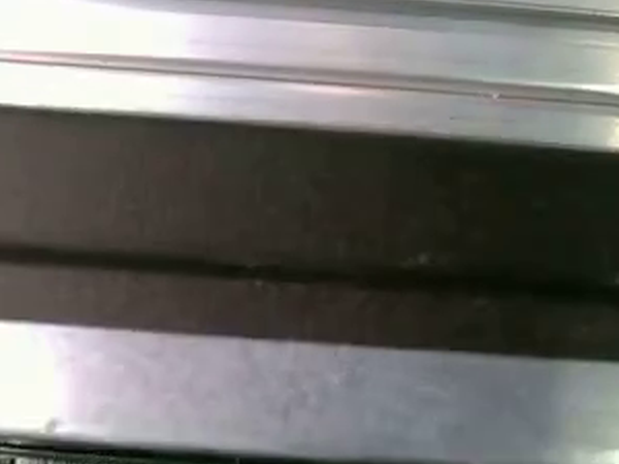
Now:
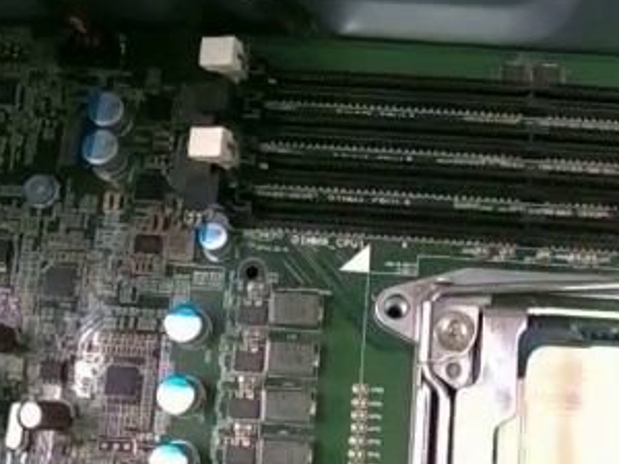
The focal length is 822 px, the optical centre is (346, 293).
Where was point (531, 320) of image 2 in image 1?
out of view
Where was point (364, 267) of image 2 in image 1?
out of view
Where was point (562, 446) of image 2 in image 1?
out of view
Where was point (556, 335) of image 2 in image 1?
out of view
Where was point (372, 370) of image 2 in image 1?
out of view
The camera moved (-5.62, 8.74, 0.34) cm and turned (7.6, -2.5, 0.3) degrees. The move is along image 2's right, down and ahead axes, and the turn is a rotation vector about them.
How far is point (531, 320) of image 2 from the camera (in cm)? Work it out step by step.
Same point in image 1: out of view, so can't triangulate
Depth by eye ~ 17.4 cm
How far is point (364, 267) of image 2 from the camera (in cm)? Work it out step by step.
Same point in image 1: out of view, so can't triangulate
Depth by eye ~ 18.1 cm
